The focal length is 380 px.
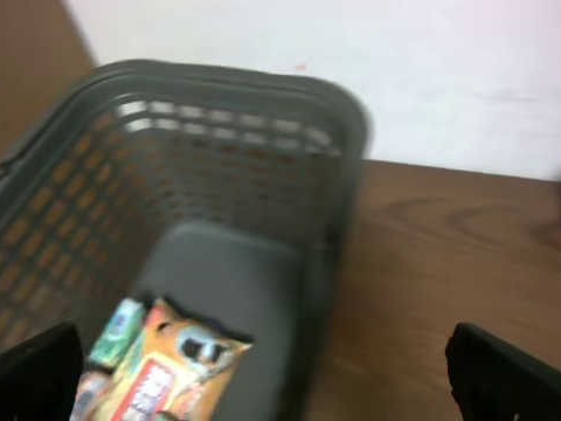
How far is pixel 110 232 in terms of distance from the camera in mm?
443

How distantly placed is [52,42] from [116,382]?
0.466 meters

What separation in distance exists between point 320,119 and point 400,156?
1.058 feet

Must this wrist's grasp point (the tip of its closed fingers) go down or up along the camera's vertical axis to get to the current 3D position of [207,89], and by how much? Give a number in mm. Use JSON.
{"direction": "up", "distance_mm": 154}

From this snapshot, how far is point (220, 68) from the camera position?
378 mm

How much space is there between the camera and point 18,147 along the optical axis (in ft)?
1.054

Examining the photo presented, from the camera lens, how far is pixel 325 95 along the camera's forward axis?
1.139ft

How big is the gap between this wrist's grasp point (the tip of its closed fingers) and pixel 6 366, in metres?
0.053

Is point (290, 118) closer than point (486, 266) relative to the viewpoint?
Yes

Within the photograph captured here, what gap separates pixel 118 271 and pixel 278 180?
0.232 m

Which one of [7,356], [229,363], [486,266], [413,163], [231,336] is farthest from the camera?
[413,163]

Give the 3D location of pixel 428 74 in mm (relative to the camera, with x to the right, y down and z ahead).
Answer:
(196, -181, 513)

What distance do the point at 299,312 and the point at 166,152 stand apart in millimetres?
256

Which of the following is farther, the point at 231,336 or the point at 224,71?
the point at 231,336

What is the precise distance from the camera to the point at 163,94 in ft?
1.283

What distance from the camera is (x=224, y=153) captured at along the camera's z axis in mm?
433

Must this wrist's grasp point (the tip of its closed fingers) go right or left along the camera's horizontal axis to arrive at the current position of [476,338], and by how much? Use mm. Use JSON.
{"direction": "right", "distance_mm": 49}

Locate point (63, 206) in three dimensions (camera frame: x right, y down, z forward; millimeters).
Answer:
(-219, -4, 370)

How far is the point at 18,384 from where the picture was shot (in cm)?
6.9

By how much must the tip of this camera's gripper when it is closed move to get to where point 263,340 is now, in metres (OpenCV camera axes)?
(-0.015, 0.123, 0.361)

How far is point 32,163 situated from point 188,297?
0.251m

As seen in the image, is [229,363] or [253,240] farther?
[253,240]

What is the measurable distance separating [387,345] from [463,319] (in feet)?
0.343

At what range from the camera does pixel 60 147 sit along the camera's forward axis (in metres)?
0.356

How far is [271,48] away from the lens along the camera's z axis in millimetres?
535

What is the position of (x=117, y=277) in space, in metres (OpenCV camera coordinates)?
(-0.205, 0.084, 0.466)

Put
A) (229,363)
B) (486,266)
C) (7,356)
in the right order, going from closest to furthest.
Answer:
1. (7,356)
2. (229,363)
3. (486,266)
